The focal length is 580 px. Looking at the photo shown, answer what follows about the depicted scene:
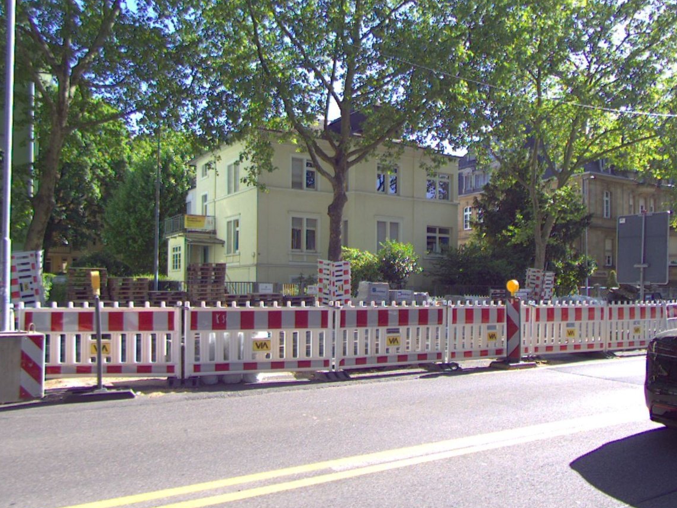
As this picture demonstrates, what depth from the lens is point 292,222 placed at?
1367 inches

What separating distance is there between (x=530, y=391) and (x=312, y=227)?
28.4m

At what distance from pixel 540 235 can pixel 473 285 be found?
16.3 feet

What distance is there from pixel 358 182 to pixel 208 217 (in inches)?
403

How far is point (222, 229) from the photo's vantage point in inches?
1449

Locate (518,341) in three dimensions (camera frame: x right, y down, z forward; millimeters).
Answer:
(3244, 1521, 10682)

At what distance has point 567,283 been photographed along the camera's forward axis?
3951 cm

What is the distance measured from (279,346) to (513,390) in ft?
32.0

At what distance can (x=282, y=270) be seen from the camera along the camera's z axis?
111ft

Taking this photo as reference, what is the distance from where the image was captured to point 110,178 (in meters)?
63.3

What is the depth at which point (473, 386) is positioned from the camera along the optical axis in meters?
7.91

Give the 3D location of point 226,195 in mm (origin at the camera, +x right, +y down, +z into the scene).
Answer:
(-7043, -3521, 36473)

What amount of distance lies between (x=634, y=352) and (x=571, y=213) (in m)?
27.4

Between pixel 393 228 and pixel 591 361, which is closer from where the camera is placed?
pixel 591 361

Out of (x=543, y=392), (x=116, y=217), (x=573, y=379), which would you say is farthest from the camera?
(x=116, y=217)

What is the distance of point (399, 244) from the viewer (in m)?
31.2

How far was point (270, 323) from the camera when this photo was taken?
828 centimetres

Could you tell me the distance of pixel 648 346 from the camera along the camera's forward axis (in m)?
5.10

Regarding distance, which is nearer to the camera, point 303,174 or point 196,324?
point 196,324

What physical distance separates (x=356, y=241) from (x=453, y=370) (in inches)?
1016

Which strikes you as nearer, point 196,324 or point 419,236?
point 196,324

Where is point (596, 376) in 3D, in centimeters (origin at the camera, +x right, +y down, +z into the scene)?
(391, 179, 898)

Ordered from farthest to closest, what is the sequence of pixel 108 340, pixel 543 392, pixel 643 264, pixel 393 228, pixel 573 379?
pixel 393 228 > pixel 108 340 > pixel 643 264 > pixel 573 379 > pixel 543 392
